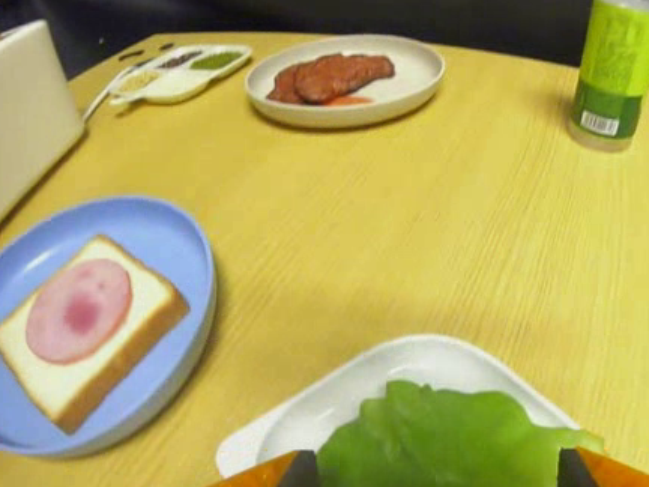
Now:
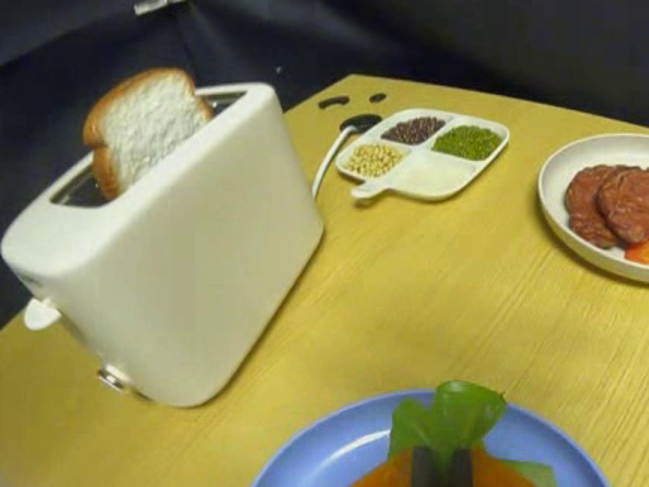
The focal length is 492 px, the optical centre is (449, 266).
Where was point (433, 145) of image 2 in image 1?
[188, 66]
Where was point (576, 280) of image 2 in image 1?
[263, 135]
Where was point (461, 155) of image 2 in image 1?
[207, 69]
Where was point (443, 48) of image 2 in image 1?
[224, 0]
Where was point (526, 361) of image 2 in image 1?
[198, 192]
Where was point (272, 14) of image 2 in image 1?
out of view
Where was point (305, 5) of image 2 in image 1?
out of view
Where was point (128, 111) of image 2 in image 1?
out of view
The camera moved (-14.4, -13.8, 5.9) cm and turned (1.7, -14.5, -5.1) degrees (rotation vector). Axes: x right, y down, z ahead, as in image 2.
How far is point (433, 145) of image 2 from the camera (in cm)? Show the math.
In image 1: (188, 66)
Lens distortion: too large to triangulate
Depth: about 50.3 cm
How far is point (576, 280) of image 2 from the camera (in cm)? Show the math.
In image 1: (263, 135)
Lens distortion: too large to triangulate
Depth: about 36.8 cm
